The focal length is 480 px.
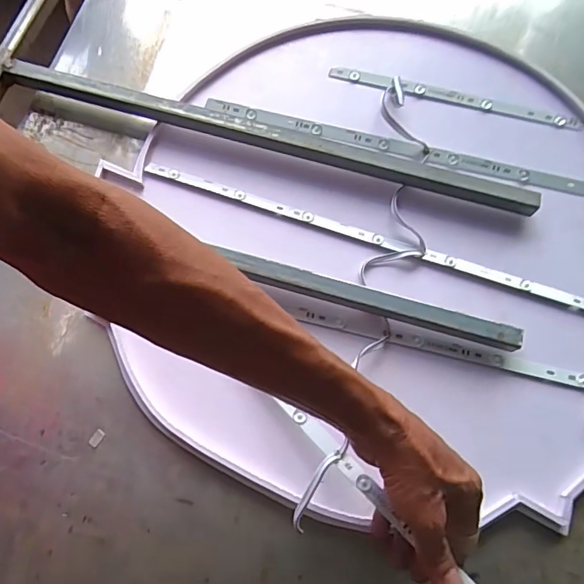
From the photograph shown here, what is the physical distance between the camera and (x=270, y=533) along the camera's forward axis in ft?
1.384

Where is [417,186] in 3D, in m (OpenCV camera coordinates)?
(0.132, -0.111, 0.513)

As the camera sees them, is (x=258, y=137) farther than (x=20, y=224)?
Yes

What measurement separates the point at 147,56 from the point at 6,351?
15.11 inches

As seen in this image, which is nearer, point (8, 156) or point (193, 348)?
point (8, 156)

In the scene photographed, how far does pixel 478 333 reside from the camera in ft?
1.491

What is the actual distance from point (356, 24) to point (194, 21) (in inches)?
32.76

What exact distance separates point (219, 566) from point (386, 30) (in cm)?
60.1

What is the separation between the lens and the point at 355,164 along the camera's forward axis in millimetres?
510

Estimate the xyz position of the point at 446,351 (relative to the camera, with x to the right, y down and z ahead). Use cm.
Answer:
(14.9, 5.8, 47.3)

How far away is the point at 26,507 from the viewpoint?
16.67 inches

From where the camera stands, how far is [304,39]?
58.0 centimetres

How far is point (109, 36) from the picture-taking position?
2.005 ft

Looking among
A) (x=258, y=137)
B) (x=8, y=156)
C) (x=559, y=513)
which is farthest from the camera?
(x=258, y=137)

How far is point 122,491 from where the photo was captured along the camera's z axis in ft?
1.418

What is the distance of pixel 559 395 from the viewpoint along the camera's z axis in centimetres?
46.5

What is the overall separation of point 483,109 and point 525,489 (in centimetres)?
39.8

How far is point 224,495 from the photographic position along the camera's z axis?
1.415 ft

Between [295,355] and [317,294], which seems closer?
[295,355]

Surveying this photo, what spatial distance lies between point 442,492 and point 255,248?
0.949 feet

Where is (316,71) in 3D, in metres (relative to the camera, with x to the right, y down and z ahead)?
(0.028, -0.258, 0.566)

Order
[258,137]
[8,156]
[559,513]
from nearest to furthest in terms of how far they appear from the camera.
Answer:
1. [8,156]
2. [559,513]
3. [258,137]

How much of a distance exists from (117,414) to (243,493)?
140 millimetres
